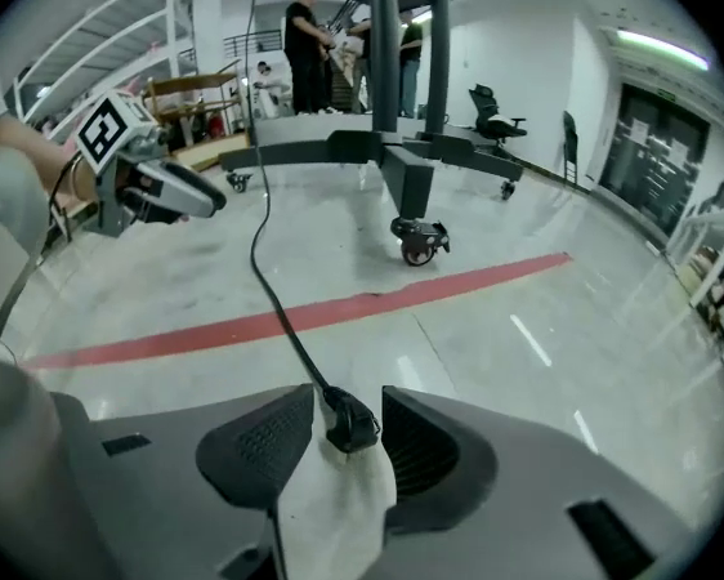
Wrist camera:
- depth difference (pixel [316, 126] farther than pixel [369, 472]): 158 cm
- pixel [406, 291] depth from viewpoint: 21 cm
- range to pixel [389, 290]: 21 cm
